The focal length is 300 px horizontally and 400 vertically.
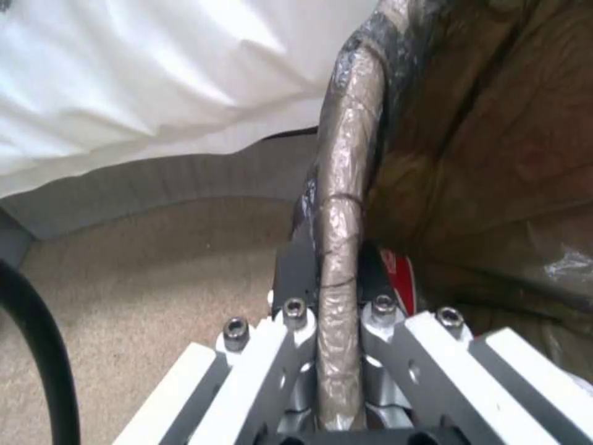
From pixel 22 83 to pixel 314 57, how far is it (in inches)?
11.03

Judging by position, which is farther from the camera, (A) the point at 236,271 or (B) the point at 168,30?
(A) the point at 236,271

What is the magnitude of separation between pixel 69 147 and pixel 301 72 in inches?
10.48

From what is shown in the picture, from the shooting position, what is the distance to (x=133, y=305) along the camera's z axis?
539mm

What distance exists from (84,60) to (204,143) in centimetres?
15.2

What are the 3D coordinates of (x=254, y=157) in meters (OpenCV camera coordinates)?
(-0.075, -0.091, 0.561)

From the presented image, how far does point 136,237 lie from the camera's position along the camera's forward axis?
0.61 m

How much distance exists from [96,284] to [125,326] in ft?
0.32

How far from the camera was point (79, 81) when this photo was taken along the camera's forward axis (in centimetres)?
28.6

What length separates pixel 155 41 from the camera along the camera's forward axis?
267mm

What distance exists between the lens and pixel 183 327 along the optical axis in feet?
1.71

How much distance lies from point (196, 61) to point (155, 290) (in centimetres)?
37.5

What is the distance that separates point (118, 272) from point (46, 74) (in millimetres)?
353

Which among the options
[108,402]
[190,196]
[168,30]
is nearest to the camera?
[168,30]

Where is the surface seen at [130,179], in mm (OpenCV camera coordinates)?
(-320, -64, 583)

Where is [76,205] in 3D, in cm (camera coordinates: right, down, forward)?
(-43.3, -2.7, 59.3)

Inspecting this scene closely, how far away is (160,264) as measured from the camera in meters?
0.58

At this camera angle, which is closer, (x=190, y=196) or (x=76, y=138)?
(x=76, y=138)

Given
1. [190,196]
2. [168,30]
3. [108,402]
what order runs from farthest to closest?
[190,196] > [108,402] > [168,30]

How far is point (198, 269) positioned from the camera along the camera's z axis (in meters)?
0.57

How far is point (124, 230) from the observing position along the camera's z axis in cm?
61.6

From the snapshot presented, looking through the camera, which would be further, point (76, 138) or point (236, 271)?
point (236, 271)

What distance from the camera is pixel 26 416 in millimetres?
453
